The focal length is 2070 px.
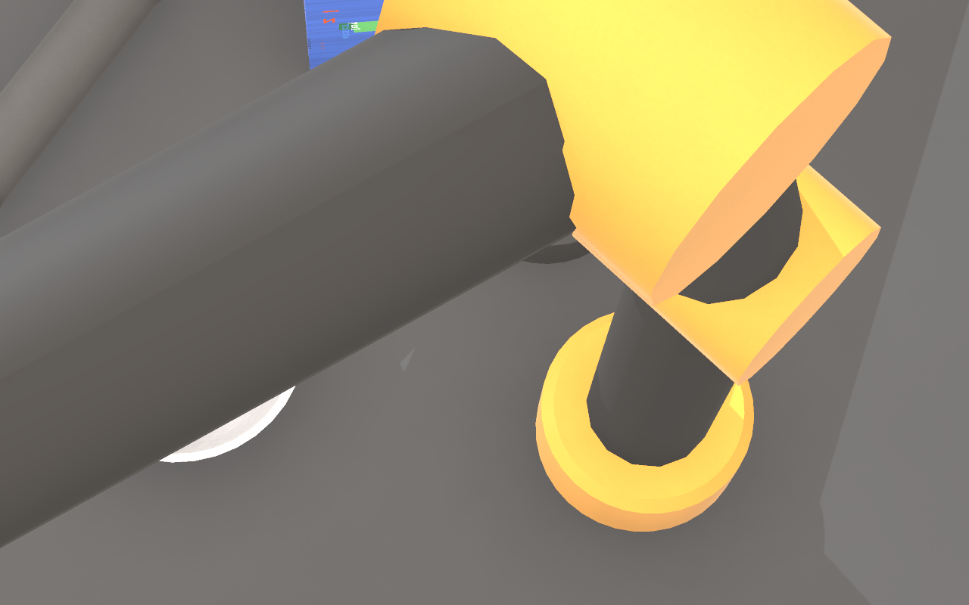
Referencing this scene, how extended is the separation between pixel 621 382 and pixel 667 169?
339 mm

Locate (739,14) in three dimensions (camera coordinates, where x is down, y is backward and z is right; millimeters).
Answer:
(-43, -306, 38)

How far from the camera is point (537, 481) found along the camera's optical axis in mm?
734

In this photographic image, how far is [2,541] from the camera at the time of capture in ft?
1.05

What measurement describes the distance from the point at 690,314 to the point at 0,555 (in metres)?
0.30

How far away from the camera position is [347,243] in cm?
31.1

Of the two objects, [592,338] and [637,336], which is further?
[592,338]

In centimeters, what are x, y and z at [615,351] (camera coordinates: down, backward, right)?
(1.5, -62.9, 4.0)

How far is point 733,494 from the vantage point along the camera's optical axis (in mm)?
736

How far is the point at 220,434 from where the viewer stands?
0.72 m

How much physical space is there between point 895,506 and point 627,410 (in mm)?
136

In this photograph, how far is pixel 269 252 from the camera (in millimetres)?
309

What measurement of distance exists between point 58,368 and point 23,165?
0.46 m

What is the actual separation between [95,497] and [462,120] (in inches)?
17.54

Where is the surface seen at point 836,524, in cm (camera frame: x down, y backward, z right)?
(7.9, -73.4, 12.5)

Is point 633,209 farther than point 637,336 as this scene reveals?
No

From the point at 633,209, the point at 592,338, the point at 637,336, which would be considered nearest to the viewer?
the point at 633,209

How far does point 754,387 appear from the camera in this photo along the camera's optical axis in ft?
2.46

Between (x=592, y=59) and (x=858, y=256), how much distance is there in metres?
0.26

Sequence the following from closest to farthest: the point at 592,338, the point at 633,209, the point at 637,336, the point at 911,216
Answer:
the point at 633,209 < the point at 637,336 < the point at 592,338 < the point at 911,216

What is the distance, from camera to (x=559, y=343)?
752mm

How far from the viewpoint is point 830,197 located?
53.6 cm
